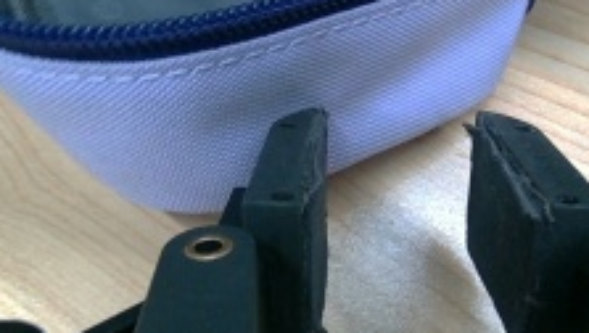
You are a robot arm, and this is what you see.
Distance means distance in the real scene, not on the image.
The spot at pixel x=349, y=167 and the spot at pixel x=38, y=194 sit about 3 inches from each other.
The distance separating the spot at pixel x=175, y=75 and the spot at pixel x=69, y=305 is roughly 2 inches.
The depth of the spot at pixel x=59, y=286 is 5 inches.
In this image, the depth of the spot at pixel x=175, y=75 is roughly 4 inches.
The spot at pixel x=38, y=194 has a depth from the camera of 5 inches.
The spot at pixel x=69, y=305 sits 5 inches from the camera.
